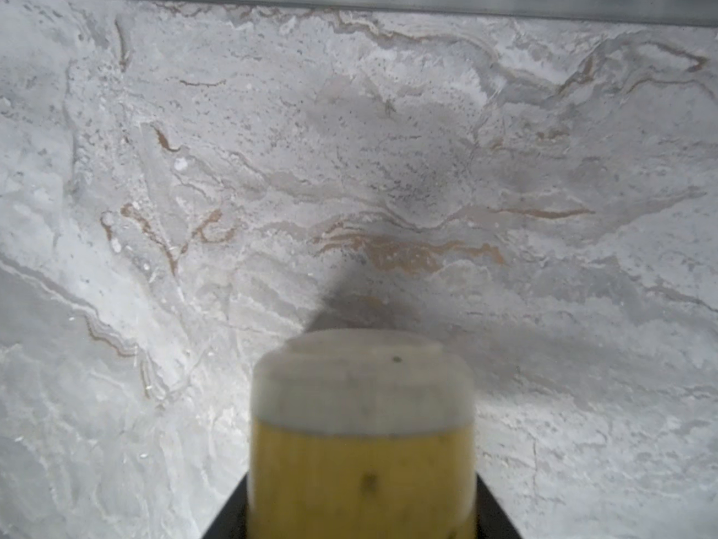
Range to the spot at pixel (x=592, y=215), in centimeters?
Roughly 14.8 cm
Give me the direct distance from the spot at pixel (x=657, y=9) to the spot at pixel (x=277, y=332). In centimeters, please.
Roughly 21.0 cm
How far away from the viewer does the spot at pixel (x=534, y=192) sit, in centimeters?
Roughly 15.1 cm
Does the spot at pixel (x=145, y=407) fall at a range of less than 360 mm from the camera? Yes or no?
Yes
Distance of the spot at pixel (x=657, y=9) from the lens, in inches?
Roughly 6.5 in
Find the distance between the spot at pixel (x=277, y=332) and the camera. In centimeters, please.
Roughly 14.7 cm
